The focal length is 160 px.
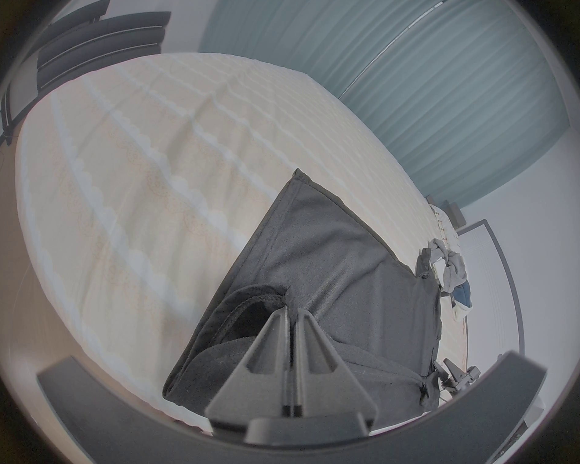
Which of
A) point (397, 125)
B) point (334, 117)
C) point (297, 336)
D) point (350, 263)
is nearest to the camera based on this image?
point (297, 336)

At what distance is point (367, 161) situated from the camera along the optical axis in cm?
47.3

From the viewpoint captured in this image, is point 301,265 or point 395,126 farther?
point 395,126

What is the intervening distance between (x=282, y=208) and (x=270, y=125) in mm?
184

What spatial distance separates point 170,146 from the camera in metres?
0.138

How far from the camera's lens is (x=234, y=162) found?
18.2cm

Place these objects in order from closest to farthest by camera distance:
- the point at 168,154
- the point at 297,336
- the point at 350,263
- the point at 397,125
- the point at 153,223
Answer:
the point at 297,336 < the point at 153,223 < the point at 168,154 < the point at 350,263 < the point at 397,125

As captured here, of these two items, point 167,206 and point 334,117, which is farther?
point 334,117

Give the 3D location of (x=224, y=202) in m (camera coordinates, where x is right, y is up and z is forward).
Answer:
(-0.068, 0.030, 0.154)

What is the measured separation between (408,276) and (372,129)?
55.37 inches

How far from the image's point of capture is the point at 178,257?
111 millimetres

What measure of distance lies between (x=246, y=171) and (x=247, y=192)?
0.033m

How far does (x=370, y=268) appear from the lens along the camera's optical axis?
9.03 inches

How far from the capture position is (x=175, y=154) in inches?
5.49

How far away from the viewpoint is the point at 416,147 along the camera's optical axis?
3.630 feet

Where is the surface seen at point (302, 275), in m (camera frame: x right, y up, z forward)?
(0.012, -0.045, 0.161)

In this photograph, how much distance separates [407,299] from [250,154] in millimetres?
396

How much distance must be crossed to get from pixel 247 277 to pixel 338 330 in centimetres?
11.8

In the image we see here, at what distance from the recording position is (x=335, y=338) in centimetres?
15.1

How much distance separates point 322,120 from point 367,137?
43.2cm

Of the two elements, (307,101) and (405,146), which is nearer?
(307,101)

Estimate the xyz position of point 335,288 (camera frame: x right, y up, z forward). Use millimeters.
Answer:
(53, -66, 176)

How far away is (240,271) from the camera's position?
5.22 inches
